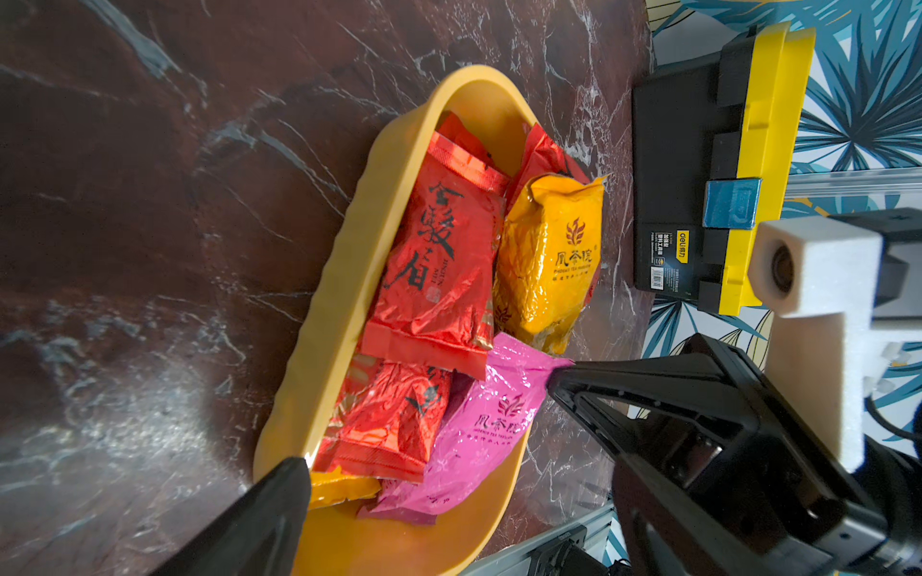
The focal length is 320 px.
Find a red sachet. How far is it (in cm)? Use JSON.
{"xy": [430, 325], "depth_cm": 12.7}
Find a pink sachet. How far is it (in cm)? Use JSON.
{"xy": [491, 411], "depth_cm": 16.5}
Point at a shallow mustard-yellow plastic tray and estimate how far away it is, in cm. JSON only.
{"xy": [347, 545], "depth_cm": 16.3}
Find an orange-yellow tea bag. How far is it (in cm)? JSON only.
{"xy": [549, 255], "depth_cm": 15.3}
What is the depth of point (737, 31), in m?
0.49
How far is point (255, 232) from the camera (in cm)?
14.7
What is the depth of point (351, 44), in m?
0.17
